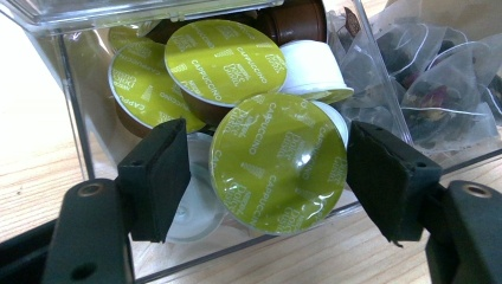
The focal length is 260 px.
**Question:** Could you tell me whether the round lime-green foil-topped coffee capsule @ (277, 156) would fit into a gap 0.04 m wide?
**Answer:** no

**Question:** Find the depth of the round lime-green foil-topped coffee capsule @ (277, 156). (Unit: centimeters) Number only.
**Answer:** 9.4

